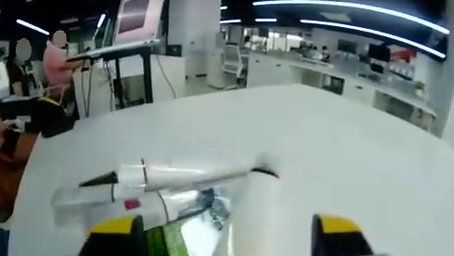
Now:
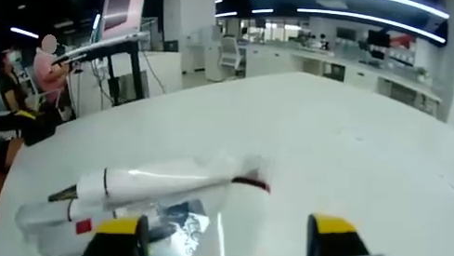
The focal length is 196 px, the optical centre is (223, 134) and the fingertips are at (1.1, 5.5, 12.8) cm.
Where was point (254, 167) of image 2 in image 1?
[269, 163]
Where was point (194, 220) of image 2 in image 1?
[220, 202]
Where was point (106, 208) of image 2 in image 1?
[147, 191]
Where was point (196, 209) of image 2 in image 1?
[220, 194]
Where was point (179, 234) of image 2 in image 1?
[208, 212]
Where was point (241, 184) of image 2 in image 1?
[259, 173]
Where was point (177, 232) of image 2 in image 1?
[206, 211]
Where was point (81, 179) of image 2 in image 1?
[120, 167]
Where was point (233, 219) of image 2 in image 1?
[253, 203]
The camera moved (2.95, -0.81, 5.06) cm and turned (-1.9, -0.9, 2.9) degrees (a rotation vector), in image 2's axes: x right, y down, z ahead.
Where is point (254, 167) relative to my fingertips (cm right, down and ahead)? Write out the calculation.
Match in image 1: (269, 163)
Lens distortion: small
Without the rotation = (269, 163) rotated by (1.9, 0.9, -2.9) degrees = (273, 154)
Parallax in x = 273 − 254 = 19 px
Pixels from centre = 273 − 223 = 50 px
Depth = (focal length × move right − pixels from centre × move ahead) / parallax = (196 × 2.95 − 50 × 5.06) / 19 = (578.2 − 253) / 19 = 325.2 / 19 = 17.1 cm
Right of the camera = (x − centre x) × depth / focal length = (254 − 223) × 17.1 / 196 = 2.7 cm
Down from the camera = (y − centre y) × depth / focal length = (167 − 134) × 17.1 / 196 = 2.9 cm
From the fingertips = (right, down, depth) − fingertips = (2.7, 2.9, 17.1) − (1.1, 5.5, 12.8) = (1.6, -2.6, 4.3) cm
If I closed now, would that point be between the fingertips? no
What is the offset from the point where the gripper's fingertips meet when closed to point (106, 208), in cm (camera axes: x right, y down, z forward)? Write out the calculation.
Match in image 1: (147, 191)
Lens distortion: too large to triangulate
Depth by eye ≈ 14.3 cm
Right of the camera ≈ -10.5 cm
Down from the camera ≈ 6.7 cm
From the fingertips = (right, down, depth) − fingertips = (-10.5, 6.7, 14.3) − (1.1, 5.5, 12.8) = (-11.6, 1.2, 1.5) cm
If I closed now, would that point be between the fingertips? no
